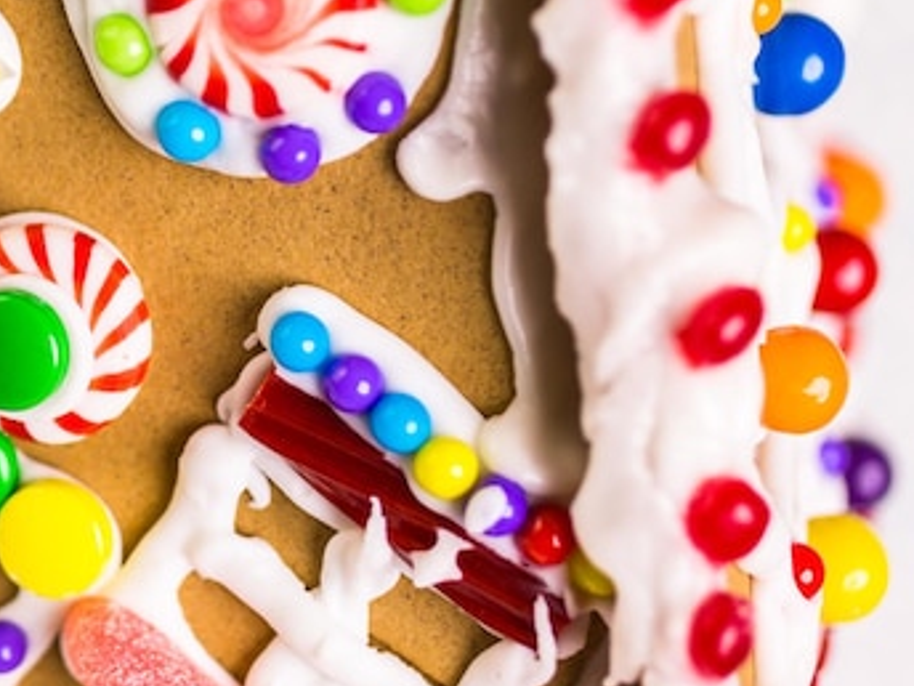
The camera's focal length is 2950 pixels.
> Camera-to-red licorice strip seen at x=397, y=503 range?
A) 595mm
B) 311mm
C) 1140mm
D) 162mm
B
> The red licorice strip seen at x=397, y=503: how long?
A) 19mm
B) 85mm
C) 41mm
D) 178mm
C
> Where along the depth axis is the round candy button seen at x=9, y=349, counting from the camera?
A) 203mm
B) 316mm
B
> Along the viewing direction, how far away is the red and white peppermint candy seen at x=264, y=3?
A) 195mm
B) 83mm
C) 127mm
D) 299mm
D
